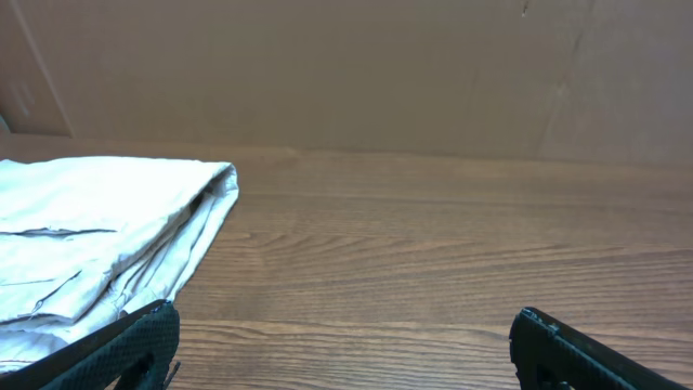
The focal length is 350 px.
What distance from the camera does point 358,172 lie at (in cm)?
54.9

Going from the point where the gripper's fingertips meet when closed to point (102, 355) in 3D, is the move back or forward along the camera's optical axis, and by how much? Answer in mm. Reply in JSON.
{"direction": "back", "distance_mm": 29}

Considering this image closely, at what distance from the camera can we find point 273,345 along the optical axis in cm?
27.8

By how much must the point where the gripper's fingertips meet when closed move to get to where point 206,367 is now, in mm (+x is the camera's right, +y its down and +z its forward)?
(-104, 93, 162)

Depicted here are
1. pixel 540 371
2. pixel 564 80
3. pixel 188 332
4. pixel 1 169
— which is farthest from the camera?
pixel 564 80

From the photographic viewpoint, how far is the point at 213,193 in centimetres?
43.9

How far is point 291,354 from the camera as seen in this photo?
27.2cm

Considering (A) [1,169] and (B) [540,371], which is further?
(A) [1,169]

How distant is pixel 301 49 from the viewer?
0.52 metres

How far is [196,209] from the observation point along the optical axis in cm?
40.9

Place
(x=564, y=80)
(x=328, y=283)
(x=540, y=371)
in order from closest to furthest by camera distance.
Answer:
(x=540, y=371)
(x=328, y=283)
(x=564, y=80)

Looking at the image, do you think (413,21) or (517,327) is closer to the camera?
(517,327)

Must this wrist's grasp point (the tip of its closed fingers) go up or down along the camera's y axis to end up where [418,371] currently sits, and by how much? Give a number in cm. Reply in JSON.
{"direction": "down", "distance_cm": 9.9}

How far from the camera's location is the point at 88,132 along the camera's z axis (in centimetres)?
59.1

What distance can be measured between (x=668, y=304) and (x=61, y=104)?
85.0cm

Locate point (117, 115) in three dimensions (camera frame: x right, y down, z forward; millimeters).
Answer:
(-381, -134, 575)

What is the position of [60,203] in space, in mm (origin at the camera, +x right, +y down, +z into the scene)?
(-310, 7, 373)

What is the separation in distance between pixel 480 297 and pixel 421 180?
23.7cm

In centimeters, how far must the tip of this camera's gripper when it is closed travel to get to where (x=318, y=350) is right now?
20.3

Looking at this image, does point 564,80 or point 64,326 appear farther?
point 564,80

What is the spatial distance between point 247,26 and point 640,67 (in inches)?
24.05

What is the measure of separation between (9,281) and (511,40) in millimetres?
642

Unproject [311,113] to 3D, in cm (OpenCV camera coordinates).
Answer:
(-6.1, -13.7, 57.9)

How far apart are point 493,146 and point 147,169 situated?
539 millimetres

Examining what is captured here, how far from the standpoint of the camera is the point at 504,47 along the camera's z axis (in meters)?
0.53

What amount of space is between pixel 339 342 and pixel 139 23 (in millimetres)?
516

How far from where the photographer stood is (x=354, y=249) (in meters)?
0.39
